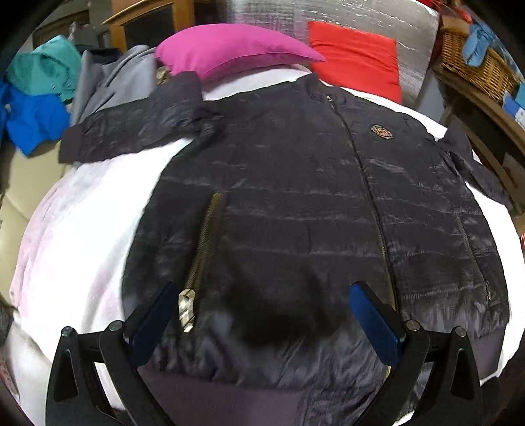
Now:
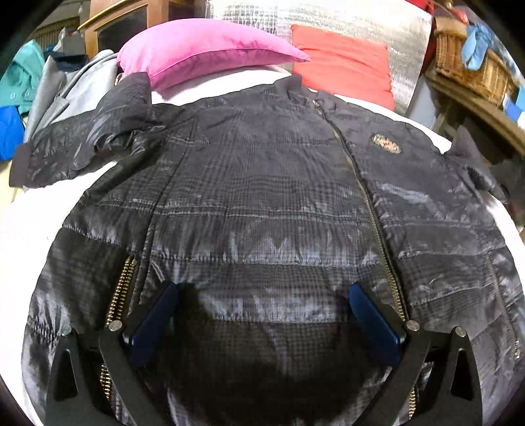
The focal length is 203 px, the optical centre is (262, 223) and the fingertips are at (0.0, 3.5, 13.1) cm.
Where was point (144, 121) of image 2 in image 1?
[209, 111]
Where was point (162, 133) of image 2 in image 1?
[223, 121]
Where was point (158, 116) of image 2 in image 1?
[215, 108]
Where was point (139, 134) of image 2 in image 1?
[207, 121]
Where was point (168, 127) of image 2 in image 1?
[225, 117]
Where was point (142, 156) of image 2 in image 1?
[213, 136]
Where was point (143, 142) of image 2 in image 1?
[212, 127]
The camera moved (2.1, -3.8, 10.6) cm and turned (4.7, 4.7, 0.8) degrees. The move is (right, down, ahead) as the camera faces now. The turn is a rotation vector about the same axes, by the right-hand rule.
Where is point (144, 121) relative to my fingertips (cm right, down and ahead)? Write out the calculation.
Same point in image 1: (209, 111)
Lens distortion: too large to triangulate
Estimated depth ≈ 18.3 cm
Right of the camera ≈ -13.6 cm
Down from the camera ≈ -11.9 cm
Offset = (right, down, depth) − fingertips = (-13.6, -11.9, 18.3) − (0.0, 3.5, 13.1) = (-13.6, -15.4, 5.2) cm
Between the fingers? no
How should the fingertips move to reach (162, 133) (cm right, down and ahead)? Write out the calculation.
Same point in image 1: (223, 121)
Lens distortion: too large to triangulate
Estimated depth ≈ 19.2 cm
Right of the camera ≈ -11.3 cm
Down from the camera ≈ -10.2 cm
Offset = (right, down, depth) − fingertips = (-11.3, -10.2, 19.2) − (0.0, 3.5, 13.1) = (-11.3, -13.7, 6.1) cm
Between the fingers? no
